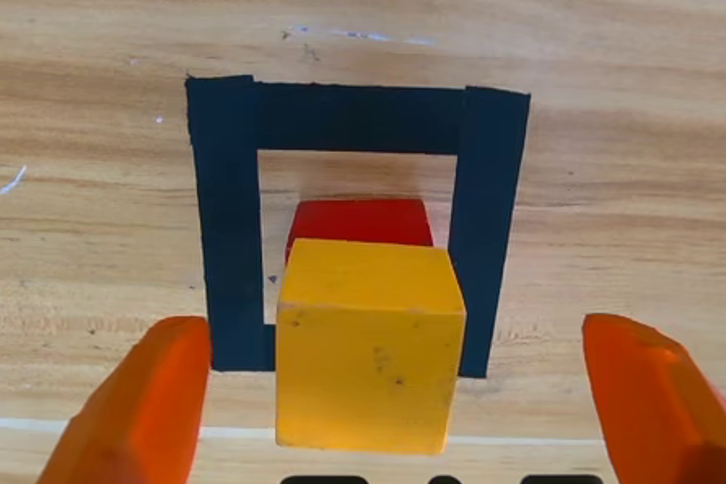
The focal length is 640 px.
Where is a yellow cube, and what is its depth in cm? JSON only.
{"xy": [370, 320], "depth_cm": 13.5}
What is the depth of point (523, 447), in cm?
25.3
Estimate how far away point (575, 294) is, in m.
0.22
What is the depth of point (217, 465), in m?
0.26
